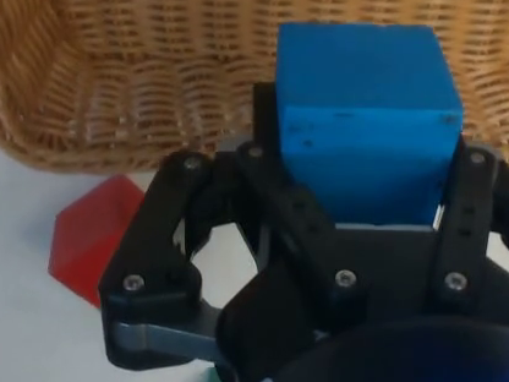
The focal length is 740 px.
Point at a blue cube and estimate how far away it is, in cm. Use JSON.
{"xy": [370, 105], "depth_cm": 17.3}
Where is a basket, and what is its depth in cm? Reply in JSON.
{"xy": [116, 36], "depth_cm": 35.2}
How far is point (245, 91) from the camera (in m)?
0.358
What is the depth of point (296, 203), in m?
0.159
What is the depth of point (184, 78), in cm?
35.8
